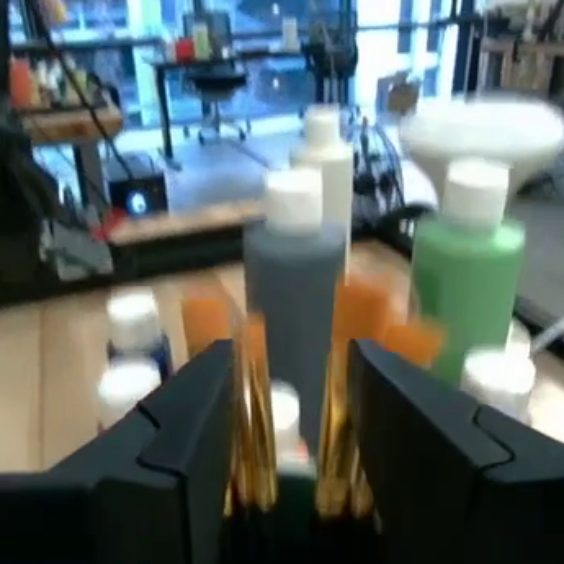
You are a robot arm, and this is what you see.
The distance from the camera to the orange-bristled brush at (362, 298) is 123 millimeters.
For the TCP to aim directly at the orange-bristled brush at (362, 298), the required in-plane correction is 15 millimeters to the right and 7 millimeters up.
